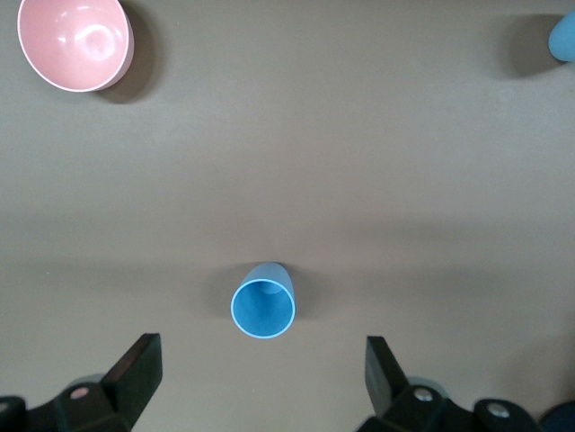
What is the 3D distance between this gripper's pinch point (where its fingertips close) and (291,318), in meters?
0.26

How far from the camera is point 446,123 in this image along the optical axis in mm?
472

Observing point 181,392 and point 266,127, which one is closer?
point 266,127

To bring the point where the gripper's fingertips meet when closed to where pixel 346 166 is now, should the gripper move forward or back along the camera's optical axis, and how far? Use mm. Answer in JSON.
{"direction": "forward", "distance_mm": 324}

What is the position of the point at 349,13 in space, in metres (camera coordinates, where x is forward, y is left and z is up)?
(0.449, -0.077, 0.264)

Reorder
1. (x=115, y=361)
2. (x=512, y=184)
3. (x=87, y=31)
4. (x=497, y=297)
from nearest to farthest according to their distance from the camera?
(x=87, y=31) → (x=512, y=184) → (x=497, y=297) → (x=115, y=361)

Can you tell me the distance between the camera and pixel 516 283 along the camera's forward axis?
0.51 meters

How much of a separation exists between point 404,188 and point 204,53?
1.086 ft

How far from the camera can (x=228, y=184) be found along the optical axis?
1.634 feet

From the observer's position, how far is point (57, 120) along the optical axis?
1.601ft

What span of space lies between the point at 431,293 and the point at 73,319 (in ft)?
1.84

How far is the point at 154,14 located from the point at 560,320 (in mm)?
729

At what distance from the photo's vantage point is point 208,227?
1.679 feet

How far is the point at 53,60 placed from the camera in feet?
1.44

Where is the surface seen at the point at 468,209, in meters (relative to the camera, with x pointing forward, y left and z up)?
(0.494, -0.255, 0.012)

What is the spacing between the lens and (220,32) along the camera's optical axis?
1.503 feet

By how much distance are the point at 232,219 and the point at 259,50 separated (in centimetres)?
23.3

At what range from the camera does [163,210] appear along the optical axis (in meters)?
0.51

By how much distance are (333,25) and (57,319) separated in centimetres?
60.4

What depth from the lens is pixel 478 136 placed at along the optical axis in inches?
18.65

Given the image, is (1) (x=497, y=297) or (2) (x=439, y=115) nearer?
(2) (x=439, y=115)

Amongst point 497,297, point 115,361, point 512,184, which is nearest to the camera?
point 512,184

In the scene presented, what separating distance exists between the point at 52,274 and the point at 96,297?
0.249 ft

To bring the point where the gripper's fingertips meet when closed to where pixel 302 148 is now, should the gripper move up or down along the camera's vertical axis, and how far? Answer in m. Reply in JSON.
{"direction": "up", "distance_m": 0.155}

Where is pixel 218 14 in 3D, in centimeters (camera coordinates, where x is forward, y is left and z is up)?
(45.4, 9.3, 26.6)

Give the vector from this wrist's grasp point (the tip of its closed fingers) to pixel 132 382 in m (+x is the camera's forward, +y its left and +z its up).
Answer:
(-0.042, 0.045, 0.002)

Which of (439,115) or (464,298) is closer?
(439,115)
